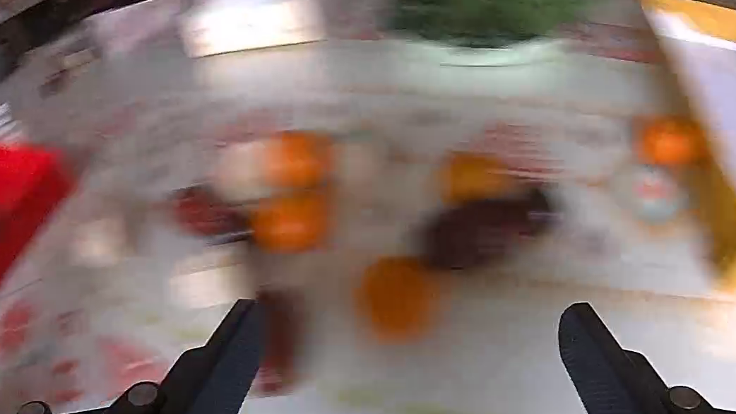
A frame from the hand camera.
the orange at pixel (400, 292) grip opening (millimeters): 37
